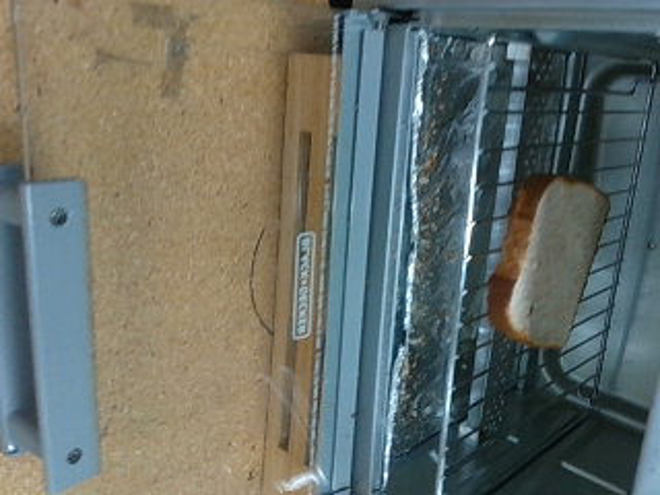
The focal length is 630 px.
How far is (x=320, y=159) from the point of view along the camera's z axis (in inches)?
14.29

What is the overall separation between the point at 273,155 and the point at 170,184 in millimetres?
70

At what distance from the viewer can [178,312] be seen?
1.180 feet

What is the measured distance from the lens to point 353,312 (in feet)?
1.180

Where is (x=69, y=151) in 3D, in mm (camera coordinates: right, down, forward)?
(-126, -43, 296)

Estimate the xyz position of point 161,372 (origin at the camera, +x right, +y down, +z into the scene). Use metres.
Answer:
(-0.102, 0.073, 0.362)

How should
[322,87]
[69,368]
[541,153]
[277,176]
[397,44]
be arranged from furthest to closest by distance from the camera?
[541,153]
[277,176]
[322,87]
[397,44]
[69,368]

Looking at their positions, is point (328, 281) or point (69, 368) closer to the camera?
point (69, 368)

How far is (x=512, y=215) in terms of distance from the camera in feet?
1.070

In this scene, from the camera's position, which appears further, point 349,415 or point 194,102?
point 349,415

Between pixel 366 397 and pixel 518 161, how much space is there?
18.2 cm

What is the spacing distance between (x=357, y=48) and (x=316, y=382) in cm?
18.5

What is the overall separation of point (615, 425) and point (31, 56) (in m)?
0.460

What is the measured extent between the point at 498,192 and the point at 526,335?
0.366 ft

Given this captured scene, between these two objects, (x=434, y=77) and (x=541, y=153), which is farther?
(x=541, y=153)

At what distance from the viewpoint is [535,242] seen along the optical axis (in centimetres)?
32.8

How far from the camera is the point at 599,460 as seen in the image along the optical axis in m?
0.442

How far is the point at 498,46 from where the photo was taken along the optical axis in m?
0.396

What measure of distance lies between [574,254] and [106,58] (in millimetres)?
272

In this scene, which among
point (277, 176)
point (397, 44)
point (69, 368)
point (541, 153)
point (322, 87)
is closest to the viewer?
point (69, 368)

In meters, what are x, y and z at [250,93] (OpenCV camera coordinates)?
(-0.050, -0.085, 0.358)

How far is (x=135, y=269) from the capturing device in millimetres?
334

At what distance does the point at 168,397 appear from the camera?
0.369 metres
